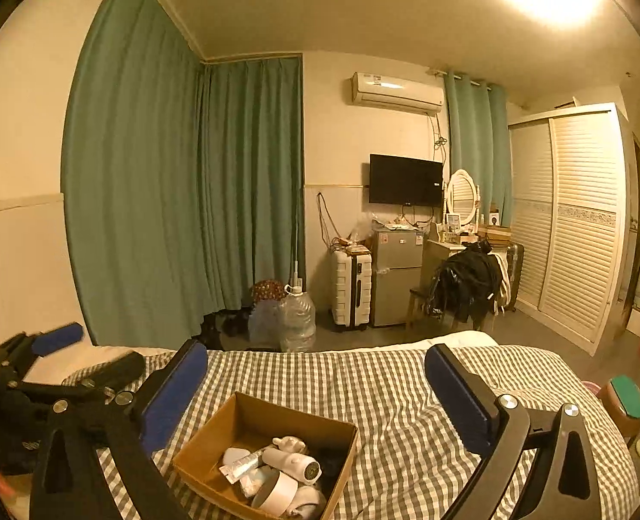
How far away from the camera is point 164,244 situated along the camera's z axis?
4.761 ft

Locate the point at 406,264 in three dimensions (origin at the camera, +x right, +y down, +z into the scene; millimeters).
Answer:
(703, 33, 2066)

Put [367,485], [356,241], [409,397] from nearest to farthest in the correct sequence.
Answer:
[367,485], [409,397], [356,241]

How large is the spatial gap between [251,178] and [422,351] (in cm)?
209.6

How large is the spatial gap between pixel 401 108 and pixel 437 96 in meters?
0.40

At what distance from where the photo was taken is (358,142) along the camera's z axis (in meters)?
2.22

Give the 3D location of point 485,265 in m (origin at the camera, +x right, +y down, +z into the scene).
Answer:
(0.934, 0.024, 1.287)

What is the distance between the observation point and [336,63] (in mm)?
2028

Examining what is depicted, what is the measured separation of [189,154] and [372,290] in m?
1.89

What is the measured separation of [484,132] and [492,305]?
2.02 meters

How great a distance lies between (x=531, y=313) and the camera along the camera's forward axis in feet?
6.74

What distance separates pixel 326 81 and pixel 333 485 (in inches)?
105.54

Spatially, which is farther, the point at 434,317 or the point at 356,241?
the point at 356,241

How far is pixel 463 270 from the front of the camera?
1337 mm

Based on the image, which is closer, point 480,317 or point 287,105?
point 480,317

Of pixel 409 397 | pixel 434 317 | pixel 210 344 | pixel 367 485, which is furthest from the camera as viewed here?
pixel 434 317

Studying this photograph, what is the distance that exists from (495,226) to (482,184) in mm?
489

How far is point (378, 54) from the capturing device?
1970 millimetres

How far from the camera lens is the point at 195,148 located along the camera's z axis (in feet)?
6.61

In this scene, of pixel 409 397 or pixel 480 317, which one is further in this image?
pixel 480 317

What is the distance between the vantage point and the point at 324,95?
2.10m

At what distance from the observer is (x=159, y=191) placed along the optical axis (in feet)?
4.48

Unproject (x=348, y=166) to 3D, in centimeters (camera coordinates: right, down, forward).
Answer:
(25.5, -83.1, 225.5)
